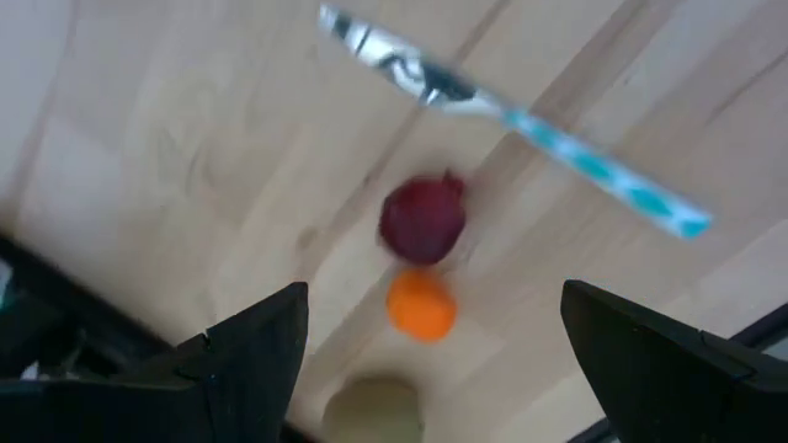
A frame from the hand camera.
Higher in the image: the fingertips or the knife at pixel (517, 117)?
In the image, the knife at pixel (517, 117) appears higher than the fingertips.
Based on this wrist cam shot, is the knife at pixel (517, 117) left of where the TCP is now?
No.
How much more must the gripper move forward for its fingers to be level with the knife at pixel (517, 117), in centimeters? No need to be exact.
13 cm along the approach axis.
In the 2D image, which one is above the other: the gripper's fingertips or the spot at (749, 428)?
The gripper's fingertips appear above the spot at (749, 428) in the 2D image.
